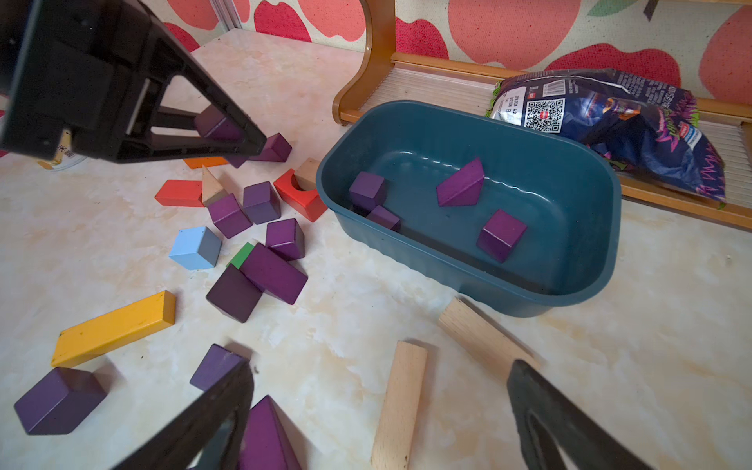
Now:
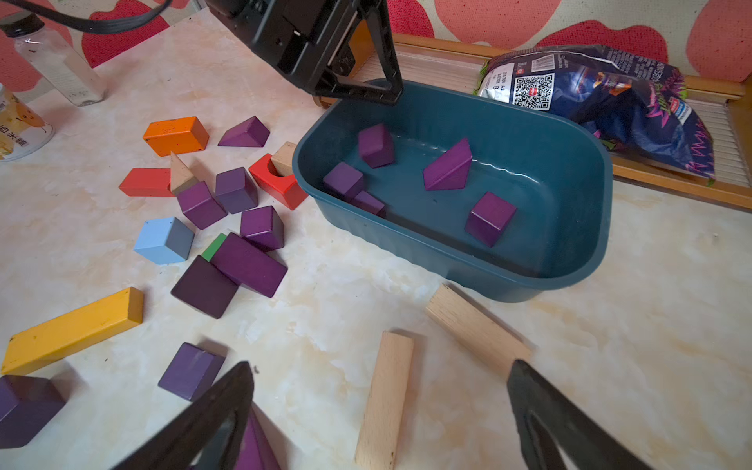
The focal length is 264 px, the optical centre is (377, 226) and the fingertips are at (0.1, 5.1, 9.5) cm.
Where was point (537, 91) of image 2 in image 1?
[548, 115]
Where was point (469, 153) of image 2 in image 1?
[481, 171]
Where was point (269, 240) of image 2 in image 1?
[292, 250]
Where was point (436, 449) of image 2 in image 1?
[448, 456]
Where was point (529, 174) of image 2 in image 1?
[540, 193]
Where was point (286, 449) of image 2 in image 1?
[305, 449]
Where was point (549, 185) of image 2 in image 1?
[559, 204]
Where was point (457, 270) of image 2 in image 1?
[469, 284]
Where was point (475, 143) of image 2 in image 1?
[488, 162]
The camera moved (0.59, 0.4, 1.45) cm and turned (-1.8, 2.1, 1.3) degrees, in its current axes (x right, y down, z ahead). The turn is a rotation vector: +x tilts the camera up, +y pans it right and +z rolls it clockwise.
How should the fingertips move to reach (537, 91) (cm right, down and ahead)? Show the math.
Same point in image 1: (548, 115)
Lens distortion: small, but non-square pixels can throw off triangulation
Depth ≈ 24.4 cm
Right of the camera ≈ 14.8 cm
Down from the camera ≈ -11.6 cm
From the fingertips = (right, down, depth) - fingertips = (14.8, -11.6, 24.4) - (0.1, 5.1, 9.5) = (14.7, -16.7, 14.9) cm
Between the fingers? no
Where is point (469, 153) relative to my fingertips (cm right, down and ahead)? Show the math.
Same point in image 1: (481, 171)
Lens distortion: small
Without the rotation = (481, 171) rotated by (1.8, -2.1, -1.3) degrees = (469, 161)
Disparity in y = 161 - 153 = 8 px, too small to triangulate
Depth ≈ 25.2 cm
Right of the camera ≈ 8.7 cm
Down from the camera ≈ -6.5 cm
From the fingertips = (right, down, depth) - fingertips = (8.7, -6.5, 25.2) - (0.1, 5.1, 9.5) = (8.6, -11.6, 15.7) cm
Between the fingers? no
